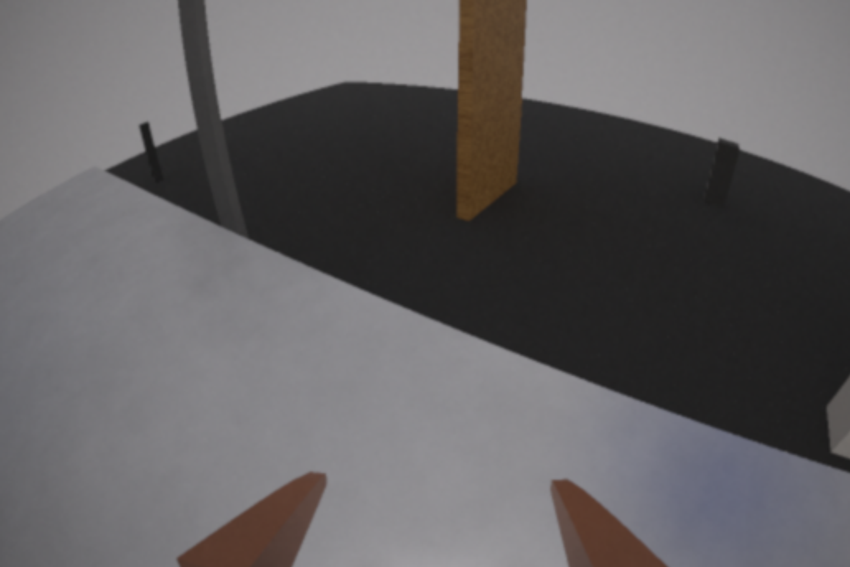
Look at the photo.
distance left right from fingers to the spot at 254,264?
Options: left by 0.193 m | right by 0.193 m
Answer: left by 0.193 m
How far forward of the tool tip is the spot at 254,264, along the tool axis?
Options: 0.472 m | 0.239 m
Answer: 0.239 m
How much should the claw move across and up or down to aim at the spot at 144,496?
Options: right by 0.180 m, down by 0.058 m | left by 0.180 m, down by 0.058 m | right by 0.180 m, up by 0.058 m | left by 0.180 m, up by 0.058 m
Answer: left by 0.180 m, down by 0.058 m
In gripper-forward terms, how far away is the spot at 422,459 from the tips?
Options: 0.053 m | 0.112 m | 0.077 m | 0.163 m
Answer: 0.077 m
